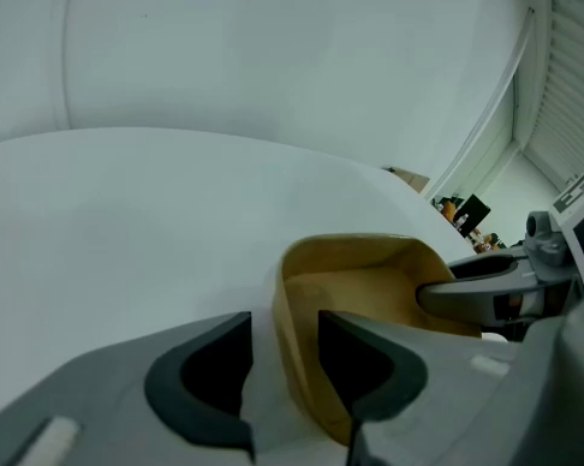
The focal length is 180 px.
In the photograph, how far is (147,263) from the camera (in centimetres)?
11.0

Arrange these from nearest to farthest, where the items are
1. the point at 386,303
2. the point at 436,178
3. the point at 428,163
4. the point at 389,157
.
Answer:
1. the point at 386,303
2. the point at 389,157
3. the point at 428,163
4. the point at 436,178

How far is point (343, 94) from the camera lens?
1.327ft

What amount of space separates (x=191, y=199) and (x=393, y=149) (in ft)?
2.586

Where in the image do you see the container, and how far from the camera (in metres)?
[377, 286], 0.144 metres

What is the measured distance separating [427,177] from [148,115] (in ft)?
4.489

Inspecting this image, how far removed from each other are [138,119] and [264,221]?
1.193ft

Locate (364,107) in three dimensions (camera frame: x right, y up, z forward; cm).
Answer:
(22.6, 37.8, 46.1)

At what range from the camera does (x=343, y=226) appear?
0.739 feet

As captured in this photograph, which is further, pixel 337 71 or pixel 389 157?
pixel 389 157

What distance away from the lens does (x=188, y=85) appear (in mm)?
259

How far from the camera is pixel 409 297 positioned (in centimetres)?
14.5

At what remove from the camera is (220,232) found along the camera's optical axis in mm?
155

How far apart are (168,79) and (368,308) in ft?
1.532

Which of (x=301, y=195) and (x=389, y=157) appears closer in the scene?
(x=301, y=195)

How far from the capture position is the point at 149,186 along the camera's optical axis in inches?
6.25

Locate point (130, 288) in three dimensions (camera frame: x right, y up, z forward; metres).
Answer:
(-0.108, -0.040, 0.094)

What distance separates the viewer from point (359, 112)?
0.469 metres
